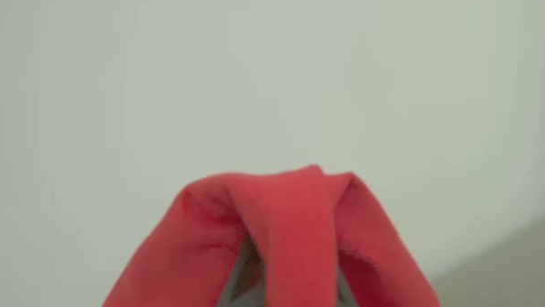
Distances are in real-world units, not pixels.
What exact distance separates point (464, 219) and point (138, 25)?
25.50 inches

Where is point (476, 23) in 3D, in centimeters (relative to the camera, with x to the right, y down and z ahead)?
(35.4, -22.5, 75.5)

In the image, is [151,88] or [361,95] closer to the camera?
[151,88]

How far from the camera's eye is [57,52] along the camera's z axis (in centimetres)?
42.7

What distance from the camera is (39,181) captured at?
0.428 metres

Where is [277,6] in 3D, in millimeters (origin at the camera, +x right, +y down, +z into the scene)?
(7, -178, 547)

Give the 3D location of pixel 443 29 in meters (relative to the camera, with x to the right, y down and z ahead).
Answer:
(0.278, -0.201, 0.713)

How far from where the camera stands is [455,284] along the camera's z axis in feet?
2.234

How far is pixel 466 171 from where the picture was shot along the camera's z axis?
2.579ft

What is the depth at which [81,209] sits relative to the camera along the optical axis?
0.450 metres

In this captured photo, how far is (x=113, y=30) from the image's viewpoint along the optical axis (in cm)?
45.1

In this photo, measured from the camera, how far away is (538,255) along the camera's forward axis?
2.331 ft

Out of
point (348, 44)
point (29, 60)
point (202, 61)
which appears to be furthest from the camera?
point (348, 44)

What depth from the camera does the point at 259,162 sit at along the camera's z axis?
1.817ft

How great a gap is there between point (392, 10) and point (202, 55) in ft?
1.016

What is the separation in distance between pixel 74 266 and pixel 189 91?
21.9 centimetres

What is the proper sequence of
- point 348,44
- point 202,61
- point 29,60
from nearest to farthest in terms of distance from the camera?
point 29,60 < point 202,61 < point 348,44

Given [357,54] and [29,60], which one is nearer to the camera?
[29,60]

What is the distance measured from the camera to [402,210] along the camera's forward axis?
70.5 cm

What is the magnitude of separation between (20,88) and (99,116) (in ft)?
0.240

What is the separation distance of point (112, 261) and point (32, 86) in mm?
191

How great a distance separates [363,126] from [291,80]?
5.53 inches

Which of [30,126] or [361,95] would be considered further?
[361,95]
